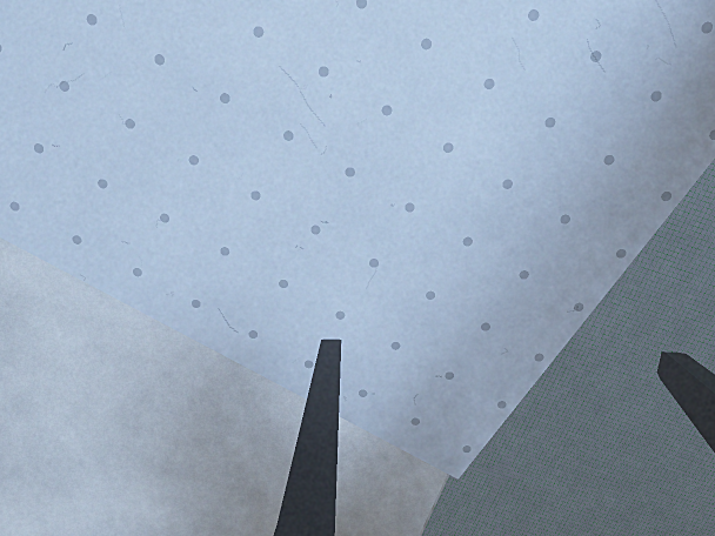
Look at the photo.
1. Ranking the spot at pixel 480,475 and the spot at pixel 455,471 by distance from the camera, which comes out farther?
spot at pixel 480,475
2. the depth at the spot at pixel 335,333 in inches? Leave out the unit.
13.0
3. From the spot at pixel 335,333, how far is the spot at pixel 139,34 in inches? Leave out the unit.
6.5
4. What's the depth of the spot at pixel 139,34 in this frame in inches? Leave out the unit.
11.1
5. how far away is the spot at pixel 221,299 from the camera in this shot
Report lengths in inches. Leave out the unit.
12.8
6. What is the Euclidean distance between the spot at pixel 455,471 and the spot at pixel 41,202 in inches? Leave out the unit.
9.9
7. Using depth, how far is the spot at pixel 480,475 from the spot at pixel 535,133 in inches? Leave out the unit.
46.2
8. Range to the spot at pixel 41,202 in inches? Leave out the unit.
12.2
